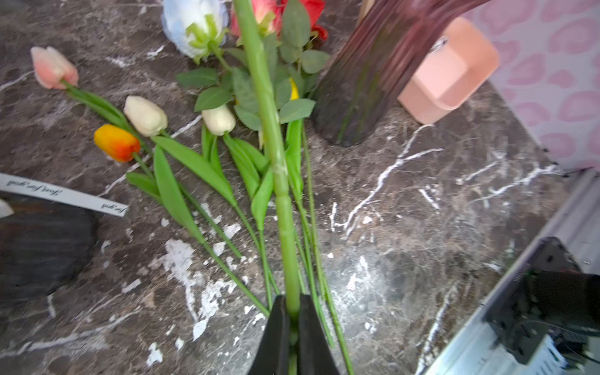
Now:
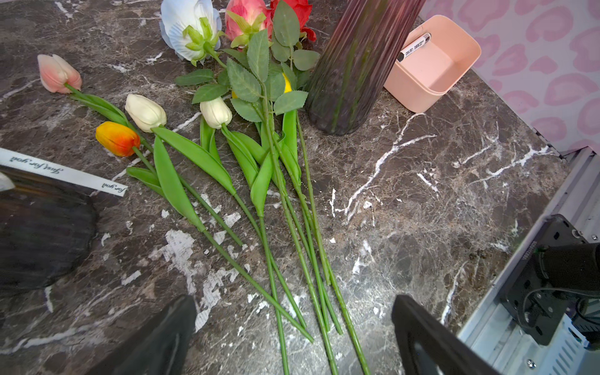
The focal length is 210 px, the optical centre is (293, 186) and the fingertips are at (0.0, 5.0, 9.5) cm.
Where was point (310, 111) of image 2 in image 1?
[317, 119]
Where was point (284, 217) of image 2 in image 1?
[283, 230]
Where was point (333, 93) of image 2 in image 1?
[343, 102]
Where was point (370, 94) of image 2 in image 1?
[380, 112]
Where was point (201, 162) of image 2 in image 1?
[202, 173]
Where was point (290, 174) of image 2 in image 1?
[292, 187]
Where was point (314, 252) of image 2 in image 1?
[311, 266]
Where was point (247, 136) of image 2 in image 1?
[250, 144]
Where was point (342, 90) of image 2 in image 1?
[353, 100]
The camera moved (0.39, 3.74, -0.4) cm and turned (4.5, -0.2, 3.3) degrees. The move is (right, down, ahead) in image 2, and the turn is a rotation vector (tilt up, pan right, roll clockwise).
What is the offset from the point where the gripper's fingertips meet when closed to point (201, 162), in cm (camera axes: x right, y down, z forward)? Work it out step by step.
In image 1: (202, 173)
Lens distortion: small
Corrected for the turn = (202, 173) rotated by (-4.5, 0.2, -3.3) degrees = (203, 195)
Shift in y = 195 − 162 = 33 px
Pixels from centre = 195 − 186 = 9 px
Depth = (focal length × move down − pixels from centre × move ahead) ÷ shift = (210 × 3.74 − 9 × (-0.4)) ÷ 33 = (785.4 − (-3.6)) ÷ 33 = 789 ÷ 33 = 23.9 cm
Right of the camera ≈ -10.4 cm
Down from the camera ≈ -2.5 cm
From the fingertips = (right, down, depth) − fingertips = (-10.4, -2.5, 23.9) − (0.0, 5.0, 9.5) = (-10.4, -7.5, 14.4) cm
Is that point where the fingertips would close? no
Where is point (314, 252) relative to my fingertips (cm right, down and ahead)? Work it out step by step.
In image 1: (311, 266)
Lens distortion: small
Corrected for the turn = (311, 266) rotated by (-4.5, 0.2, -3.3) degrees = (318, 284)
Shift in y = 284 − 252 = 32 px
Pixels from centre = 284 − 186 = 98 px
Depth = (focal length × move down − pixels from centre × move ahead) ÷ shift = (210 × 3.74 − 98 × (-0.4)) ÷ 32 = (785.4 − (-39.2)) ÷ 32 = 824.6 ÷ 32 = 25.8 cm
Right of the camera ≈ 2.6 cm
Down from the camera ≈ 7.5 cm
From the fingertips = (right, down, depth) − fingertips = (2.6, 7.5, 25.8) − (0.0, 5.0, 9.5) = (2.6, 2.5, 16.3) cm
Is that point where the fingertips would close? no
